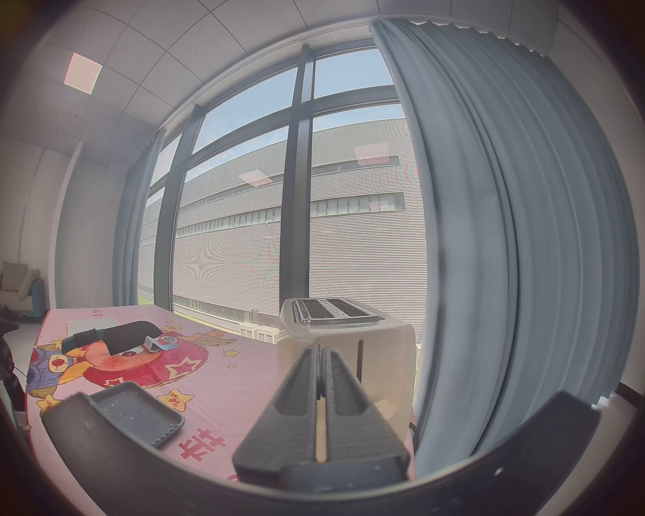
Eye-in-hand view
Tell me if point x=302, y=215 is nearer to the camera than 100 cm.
Yes.
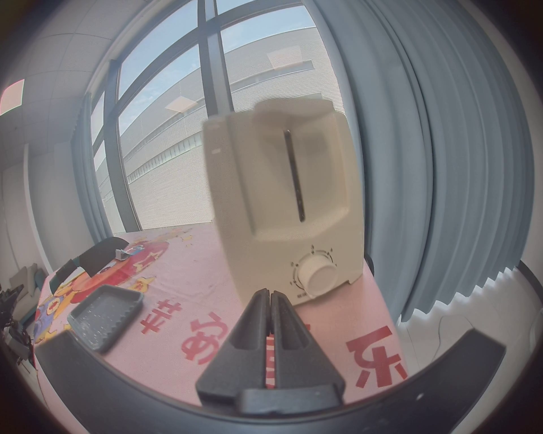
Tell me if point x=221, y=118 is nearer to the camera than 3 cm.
No.
